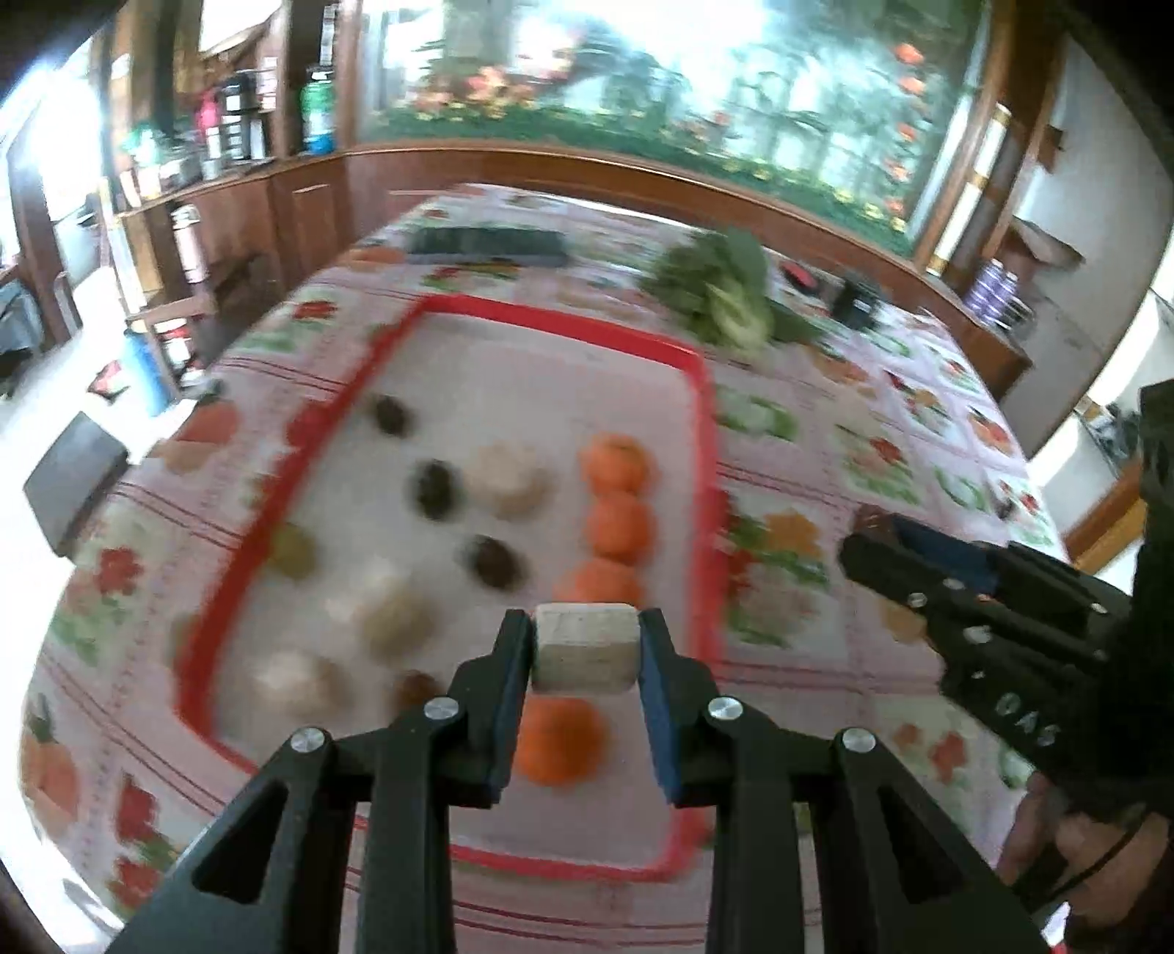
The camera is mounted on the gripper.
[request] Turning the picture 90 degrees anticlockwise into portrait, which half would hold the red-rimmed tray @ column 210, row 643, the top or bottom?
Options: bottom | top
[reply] bottom
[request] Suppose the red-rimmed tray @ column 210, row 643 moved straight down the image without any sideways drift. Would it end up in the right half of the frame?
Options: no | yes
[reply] no
